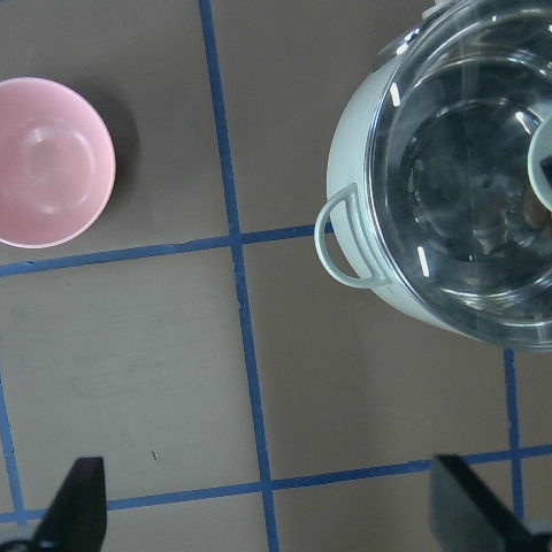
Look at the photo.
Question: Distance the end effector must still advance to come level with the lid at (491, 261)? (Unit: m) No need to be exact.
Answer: 0.28

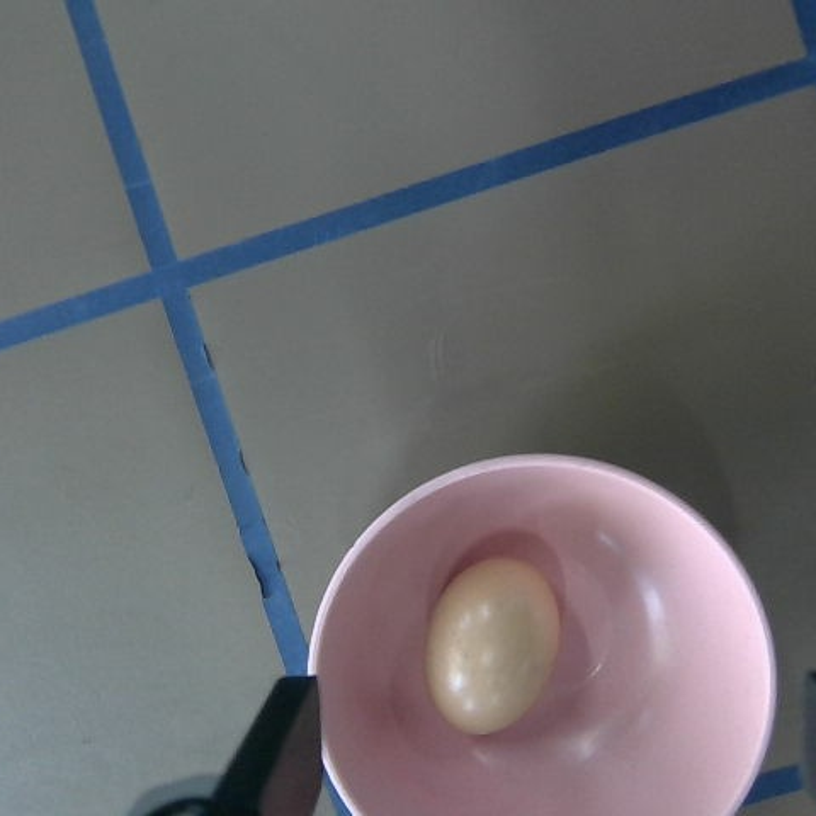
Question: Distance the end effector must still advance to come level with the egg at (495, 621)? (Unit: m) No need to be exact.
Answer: 0.09

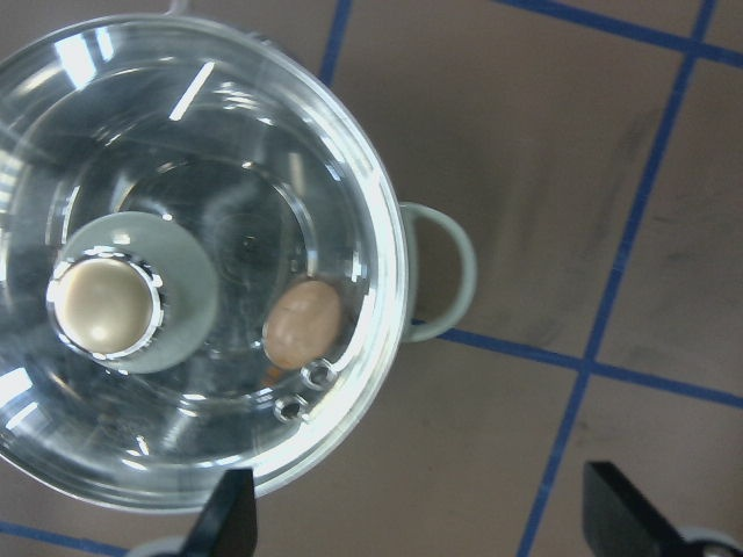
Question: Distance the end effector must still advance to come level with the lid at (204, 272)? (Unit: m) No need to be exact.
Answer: 0.07

